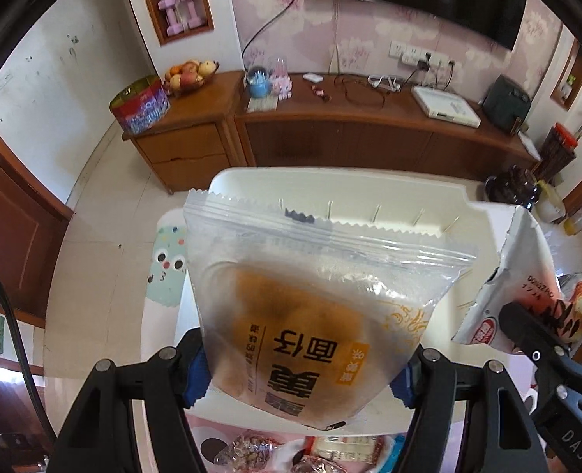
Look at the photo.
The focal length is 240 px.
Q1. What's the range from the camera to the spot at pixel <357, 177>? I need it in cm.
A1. 23.6 centimeters or so.

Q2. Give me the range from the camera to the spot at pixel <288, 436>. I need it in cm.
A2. 19.6 centimeters.

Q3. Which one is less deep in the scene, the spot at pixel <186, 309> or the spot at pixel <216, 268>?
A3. Going with the spot at pixel <216, 268>.

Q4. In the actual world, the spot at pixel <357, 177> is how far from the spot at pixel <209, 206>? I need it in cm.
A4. Somewhere around 19.2 centimeters.

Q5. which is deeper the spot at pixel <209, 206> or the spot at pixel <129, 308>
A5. The spot at pixel <129, 308> is further.

